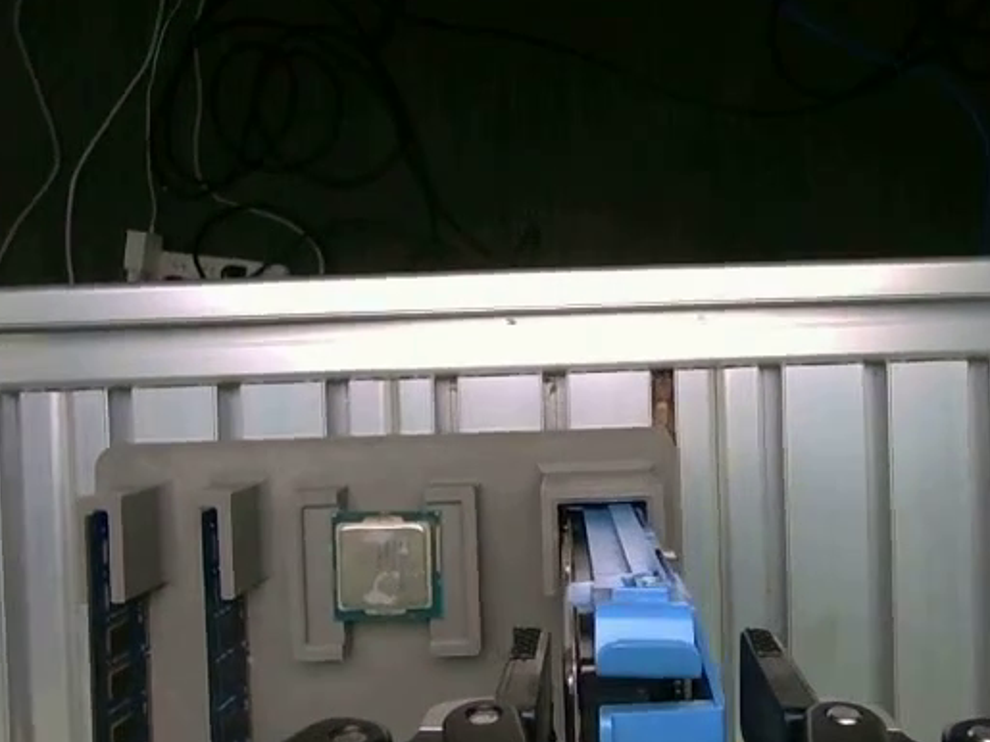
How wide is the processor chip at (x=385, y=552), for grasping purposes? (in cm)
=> 3.4 cm.
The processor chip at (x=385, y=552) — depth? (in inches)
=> 10.1 in.
